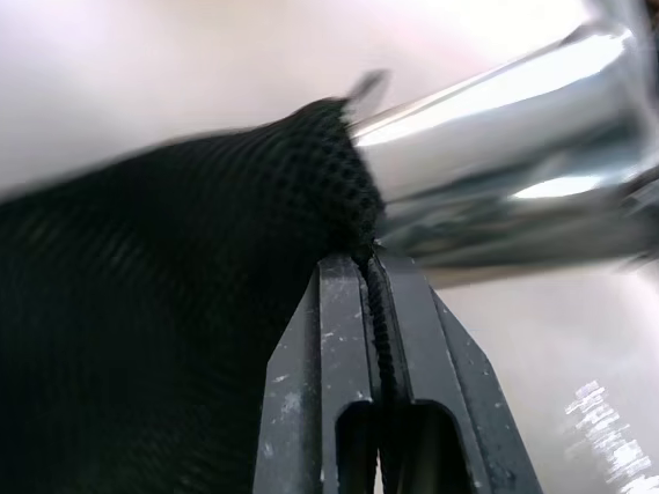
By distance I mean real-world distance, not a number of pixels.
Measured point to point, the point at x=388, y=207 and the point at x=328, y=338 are 4cm apart.
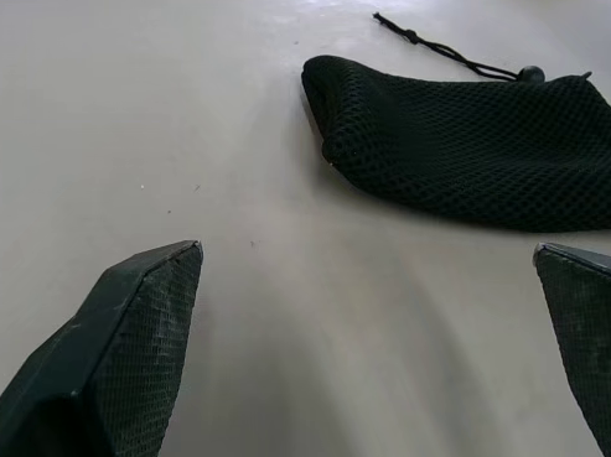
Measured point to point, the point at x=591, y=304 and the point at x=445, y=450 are 6cm apart.
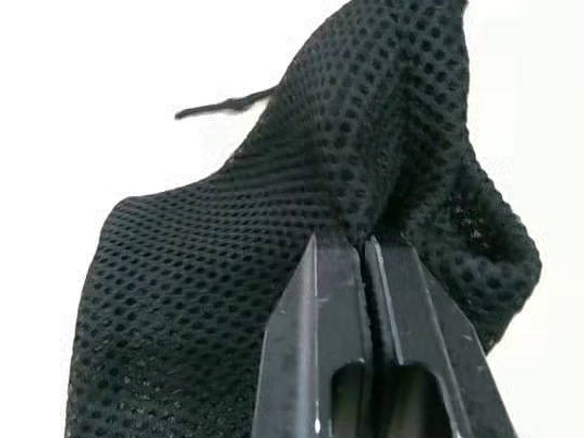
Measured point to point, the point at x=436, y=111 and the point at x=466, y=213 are 2cm apart.
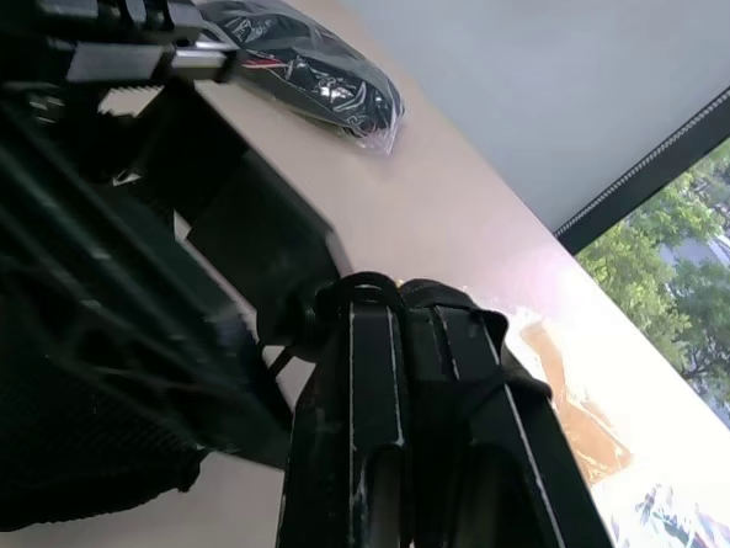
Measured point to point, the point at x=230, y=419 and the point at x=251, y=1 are 41cm apart.
